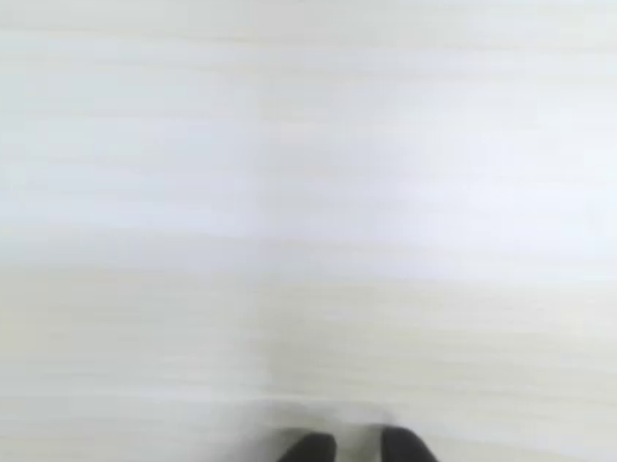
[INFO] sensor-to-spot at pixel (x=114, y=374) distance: 0.130 m
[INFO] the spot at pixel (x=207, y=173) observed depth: 0.134 m
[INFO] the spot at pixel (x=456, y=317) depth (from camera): 0.132 m
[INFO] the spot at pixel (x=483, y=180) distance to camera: 0.136 m
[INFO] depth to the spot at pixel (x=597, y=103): 0.138 m
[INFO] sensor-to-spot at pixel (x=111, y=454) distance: 0.128 m
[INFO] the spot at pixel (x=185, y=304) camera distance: 0.132 m
